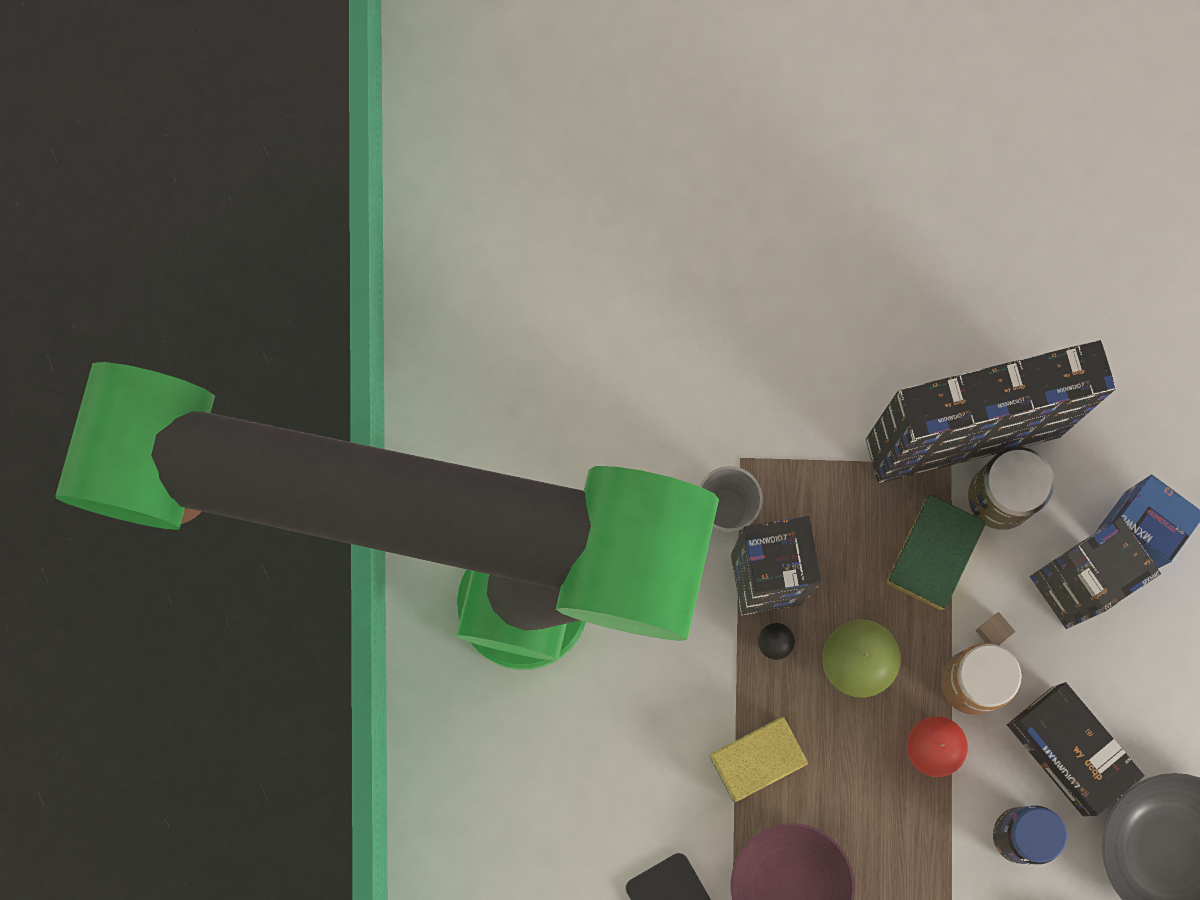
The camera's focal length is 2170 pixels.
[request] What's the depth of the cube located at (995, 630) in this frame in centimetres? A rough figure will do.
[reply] 234 centimeters.
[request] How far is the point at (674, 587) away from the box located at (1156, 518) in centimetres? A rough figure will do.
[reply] 77 centimeters.
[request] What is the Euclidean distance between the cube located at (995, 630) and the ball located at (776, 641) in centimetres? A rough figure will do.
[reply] 24 centimeters.
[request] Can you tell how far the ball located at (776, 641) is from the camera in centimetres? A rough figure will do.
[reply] 232 centimeters.
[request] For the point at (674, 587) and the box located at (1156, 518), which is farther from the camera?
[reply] The box located at (1156, 518).
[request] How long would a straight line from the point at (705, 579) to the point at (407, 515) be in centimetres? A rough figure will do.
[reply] 68 centimeters.
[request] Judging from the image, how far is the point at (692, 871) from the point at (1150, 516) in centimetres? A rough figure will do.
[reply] 61 centimeters.
